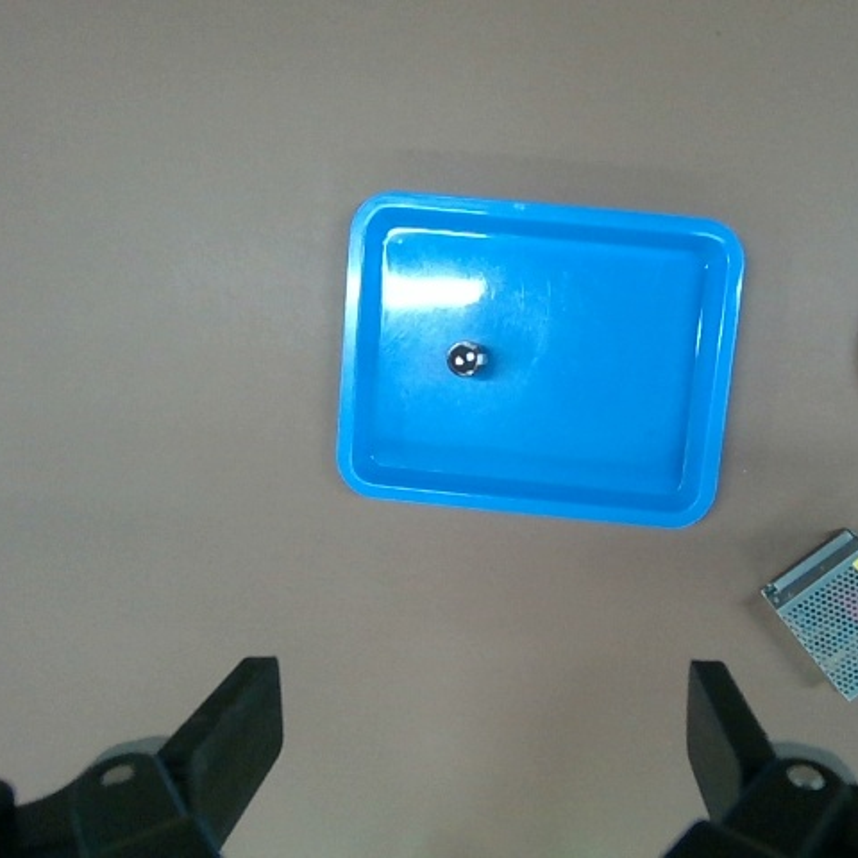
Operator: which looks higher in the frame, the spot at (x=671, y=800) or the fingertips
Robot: the fingertips
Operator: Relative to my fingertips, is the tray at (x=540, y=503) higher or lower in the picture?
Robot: higher
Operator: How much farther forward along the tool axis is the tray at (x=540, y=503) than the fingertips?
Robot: 44.5 cm
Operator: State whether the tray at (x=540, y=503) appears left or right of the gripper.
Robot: right
